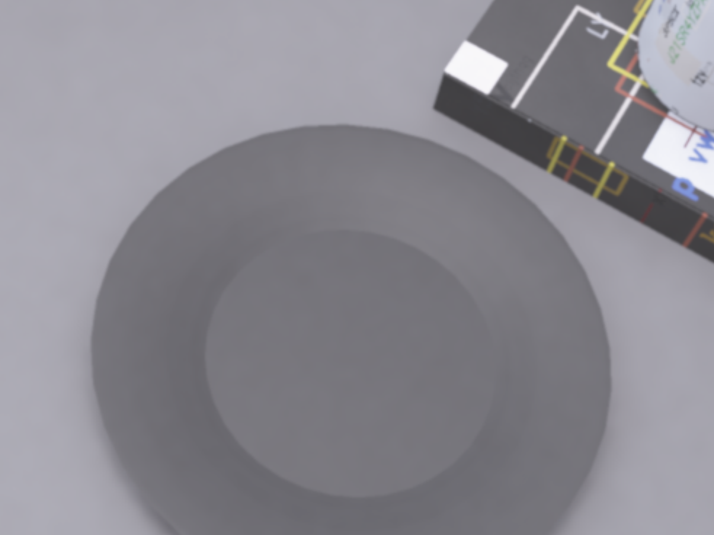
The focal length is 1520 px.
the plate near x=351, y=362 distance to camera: 58.6 centimeters
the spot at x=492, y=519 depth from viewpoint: 55.4 centimeters
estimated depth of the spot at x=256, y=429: 56.8 centimeters
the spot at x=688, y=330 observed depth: 61.7 centimeters
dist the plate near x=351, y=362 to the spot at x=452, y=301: 5.0 centimeters
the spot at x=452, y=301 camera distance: 60.4 centimeters
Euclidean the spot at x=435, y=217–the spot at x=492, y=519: 12.9 centimeters
